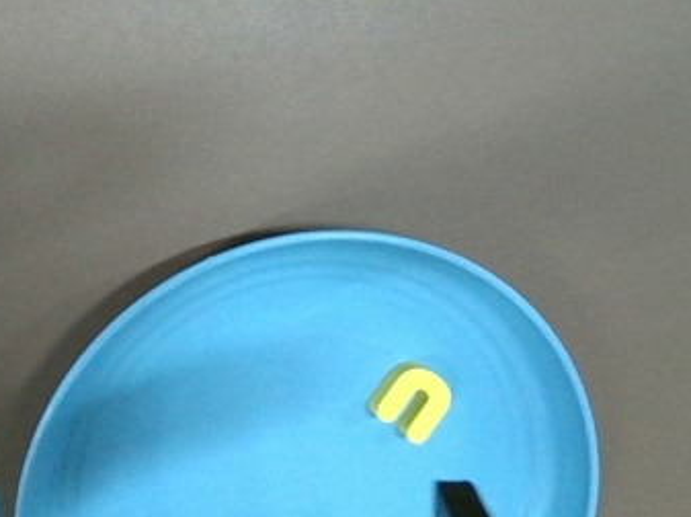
how much distance between gripper fingers and the blue plate at column 210, row 431
Report lengths in inches. Digits only.
Answer: 4.2
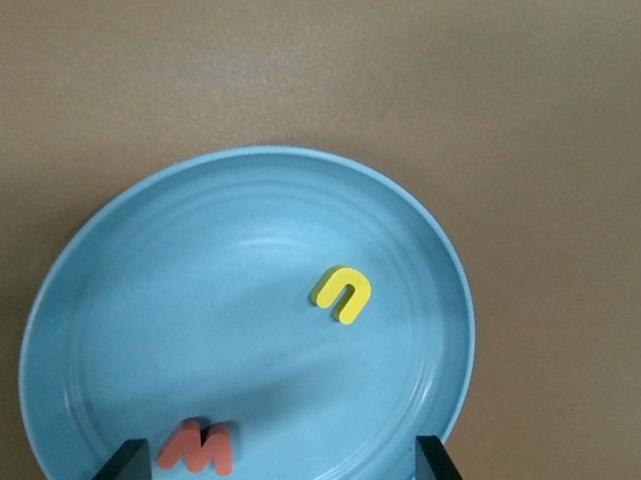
how much distance between gripper fingers and the blue plate at column 173, row 315
Report lengths in inches. Digits only.
Answer: 2.9
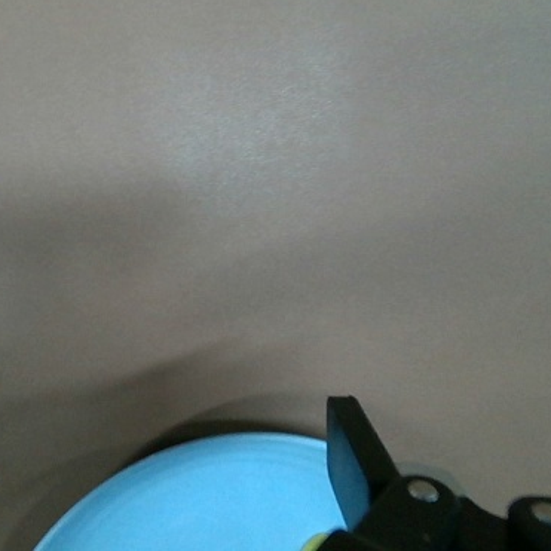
how much distance between gripper fingers and the blue plate at column 254, row 490
Report lengths in inches. Digits only.
Answer: 3.8
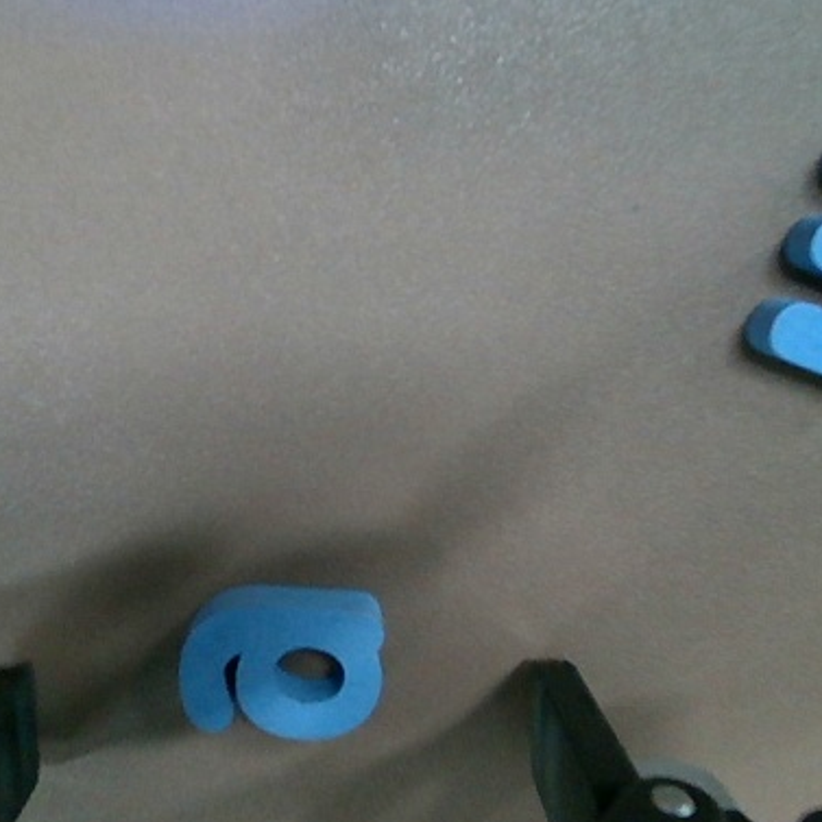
how much distance between gripper fingers and the blue letter at column 251, row 626
Report lengths in inches. Digits only.
Answer: 1.4
